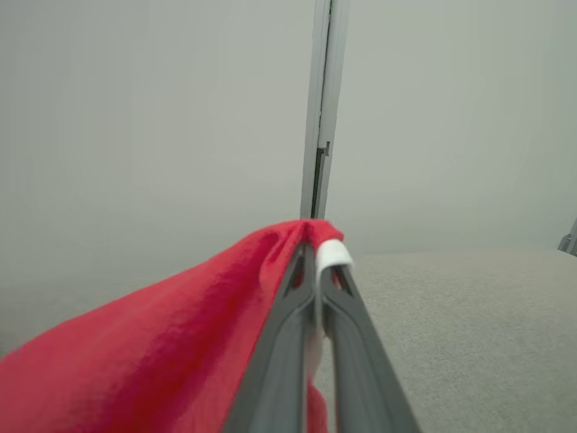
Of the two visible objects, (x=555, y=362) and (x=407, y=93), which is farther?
(x=407, y=93)

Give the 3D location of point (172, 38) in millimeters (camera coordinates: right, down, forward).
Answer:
(-213, -329, 581)

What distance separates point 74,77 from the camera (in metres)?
0.580

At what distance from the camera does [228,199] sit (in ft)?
2.367

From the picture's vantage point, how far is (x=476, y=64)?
27.00 inches

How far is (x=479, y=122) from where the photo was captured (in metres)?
0.749

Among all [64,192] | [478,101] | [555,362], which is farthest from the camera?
[478,101]

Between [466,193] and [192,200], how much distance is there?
0.760 metres

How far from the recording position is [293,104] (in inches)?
26.08

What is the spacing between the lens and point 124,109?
0.615 meters

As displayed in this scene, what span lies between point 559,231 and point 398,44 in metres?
0.931

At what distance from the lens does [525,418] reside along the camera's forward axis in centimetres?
21.1

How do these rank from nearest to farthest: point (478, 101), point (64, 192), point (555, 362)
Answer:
point (555, 362) < point (64, 192) < point (478, 101)

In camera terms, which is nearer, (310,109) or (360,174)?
(310,109)

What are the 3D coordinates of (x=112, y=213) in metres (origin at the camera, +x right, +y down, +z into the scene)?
(-0.380, -0.007, 0.688)

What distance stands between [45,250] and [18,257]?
0.191 feet

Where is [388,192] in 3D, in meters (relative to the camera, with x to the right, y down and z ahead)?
(0.276, -0.068, 0.790)

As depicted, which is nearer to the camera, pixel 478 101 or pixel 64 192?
pixel 64 192

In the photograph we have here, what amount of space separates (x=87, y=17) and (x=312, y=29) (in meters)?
0.402

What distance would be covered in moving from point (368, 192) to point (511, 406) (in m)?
0.604

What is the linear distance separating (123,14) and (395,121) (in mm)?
588

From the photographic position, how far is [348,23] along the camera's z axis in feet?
2.022

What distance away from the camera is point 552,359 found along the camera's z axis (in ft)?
0.875
